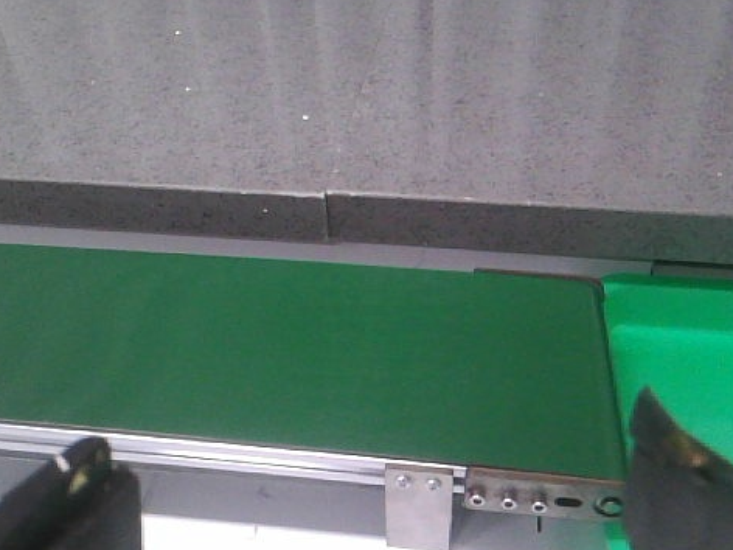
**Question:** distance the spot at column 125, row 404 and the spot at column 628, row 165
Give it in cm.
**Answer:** roughly 36.7 centimeters

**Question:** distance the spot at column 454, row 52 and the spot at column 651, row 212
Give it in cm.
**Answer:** roughly 29.0 centimeters

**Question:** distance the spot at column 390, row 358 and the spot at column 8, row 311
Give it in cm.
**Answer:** roughly 23.4 centimeters

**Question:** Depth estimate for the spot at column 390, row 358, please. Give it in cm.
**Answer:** Estimated at 42.8 centimeters.

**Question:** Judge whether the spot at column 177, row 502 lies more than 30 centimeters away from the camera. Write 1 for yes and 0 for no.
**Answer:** 1

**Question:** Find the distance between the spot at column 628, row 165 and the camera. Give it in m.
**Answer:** The spot at column 628, row 165 sits about 0.537 meters away.

